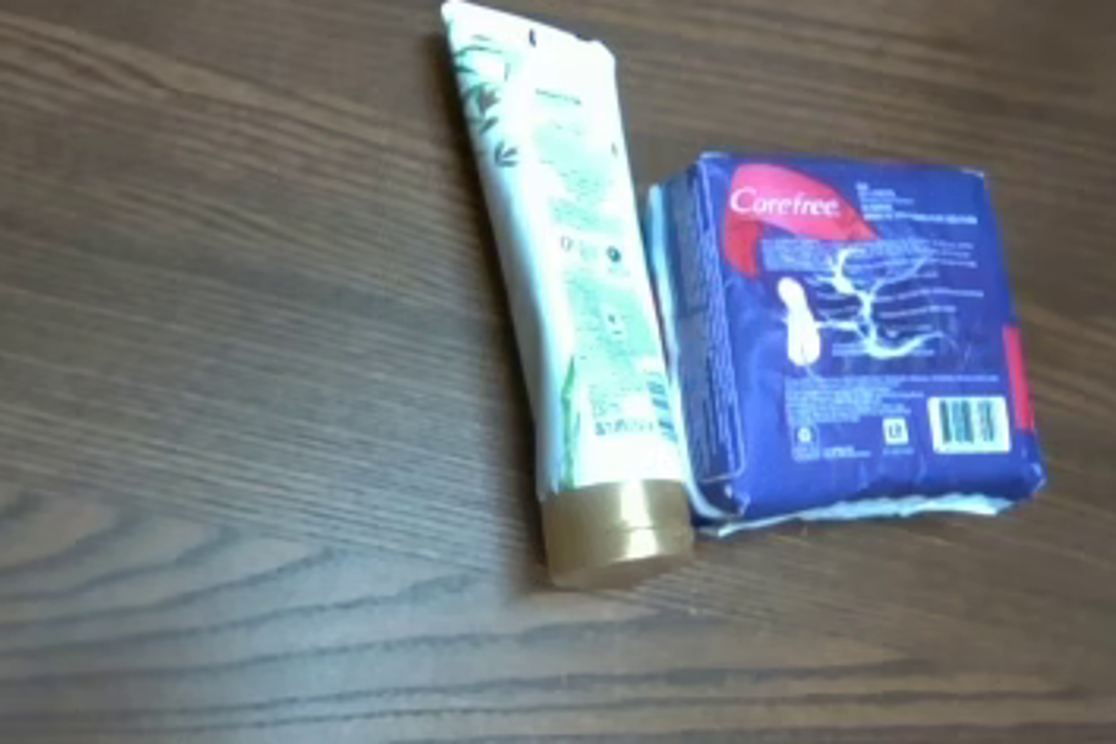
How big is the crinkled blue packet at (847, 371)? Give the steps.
Real size: about 12.4 cm
Edges: (810, 159), (873, 516)
Size in the image = sqrt((873 - 810)^2 + (516 - 159)^2) = 363 px
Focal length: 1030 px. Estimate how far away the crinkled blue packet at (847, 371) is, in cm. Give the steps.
Distance = focal length * real size / size in the image = 1030 * 12.4 / 363 = 35.2 cm
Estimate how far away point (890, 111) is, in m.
0.442
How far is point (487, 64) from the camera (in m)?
0.362
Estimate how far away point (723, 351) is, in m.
0.333
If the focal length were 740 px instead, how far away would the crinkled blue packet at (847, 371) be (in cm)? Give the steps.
Distance = focal length * real size / size in the image = 740 * 12.4 / 363 = 25.3 cm
